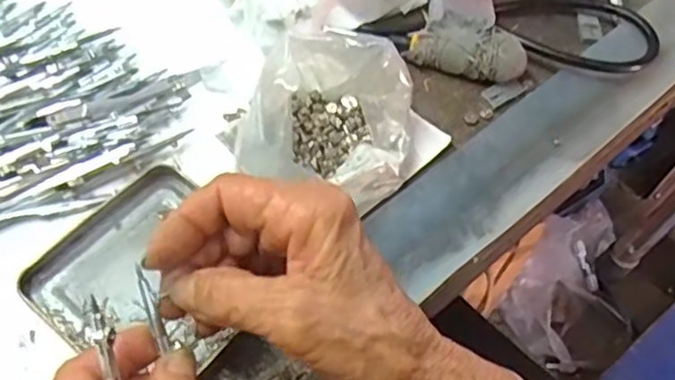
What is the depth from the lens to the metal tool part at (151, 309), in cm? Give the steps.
Edge pixels: (136, 263), (167, 353)
Real size across the view: about 3.6 cm
Size in the image = sqrt((167 - 136)^2 + (353 - 263)^2) = 95 px
Focal length: about 670 px
Distance = focal length * real size / size in the image = 670 * 3.6 / 95 = 25.4 cm
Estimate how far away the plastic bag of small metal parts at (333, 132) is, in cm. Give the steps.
Edge pixels: (359, 33), (359, 213)
Real size across the view: about 9.4 cm
Size in the image = 213 - 33 = 180 px
Distance = focal length * real size / size in the image = 670 * 9.4 / 180 = 35.0 cm
